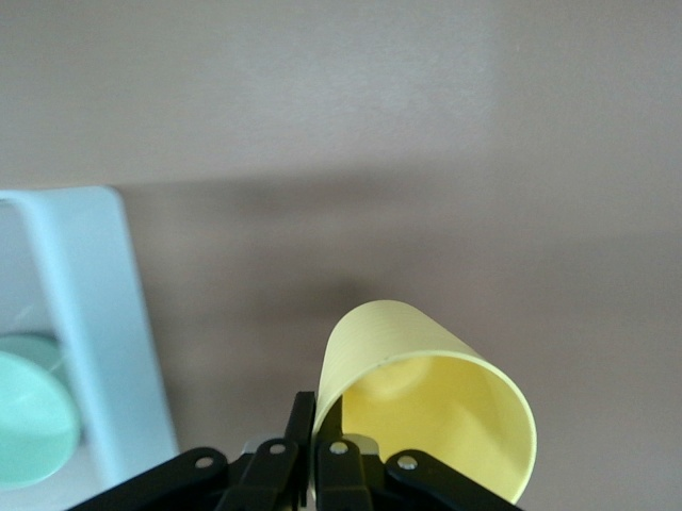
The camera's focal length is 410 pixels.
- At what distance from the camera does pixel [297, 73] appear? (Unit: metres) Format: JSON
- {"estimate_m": 0.284}
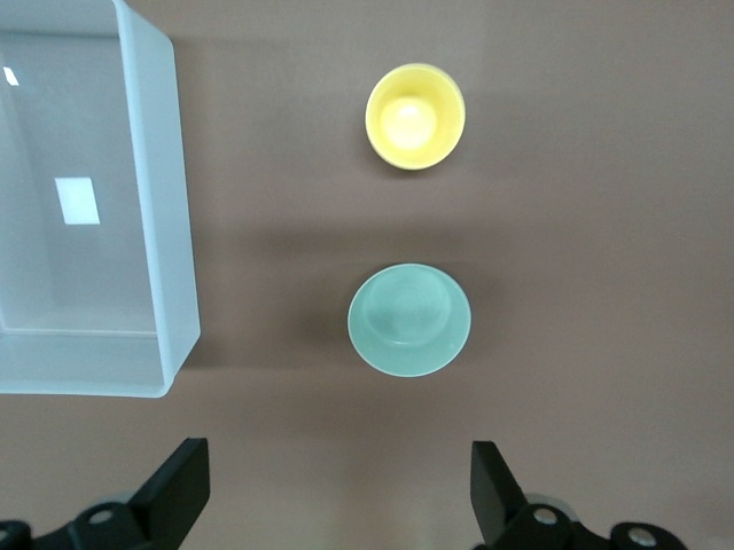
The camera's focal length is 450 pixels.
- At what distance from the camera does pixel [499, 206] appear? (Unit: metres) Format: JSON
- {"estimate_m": 0.441}
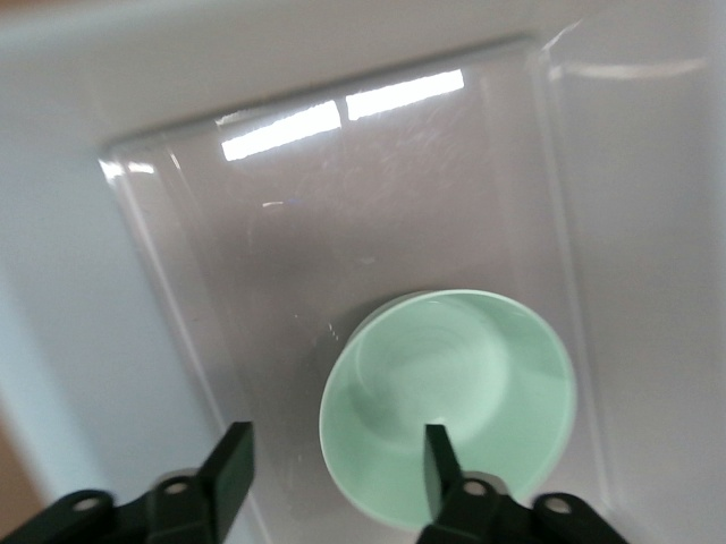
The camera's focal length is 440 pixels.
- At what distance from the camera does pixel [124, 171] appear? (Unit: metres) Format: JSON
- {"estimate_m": 0.195}
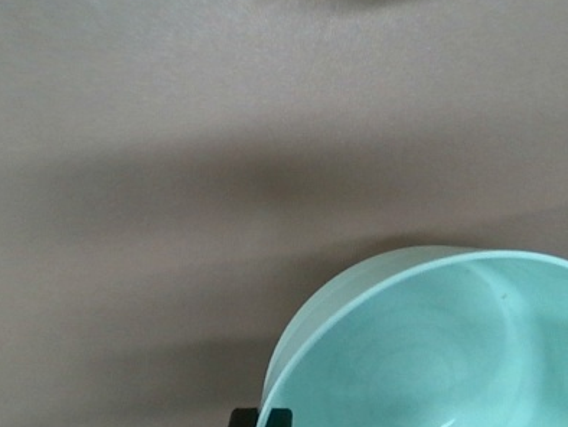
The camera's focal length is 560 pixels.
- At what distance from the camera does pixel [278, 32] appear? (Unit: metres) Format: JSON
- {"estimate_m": 0.184}
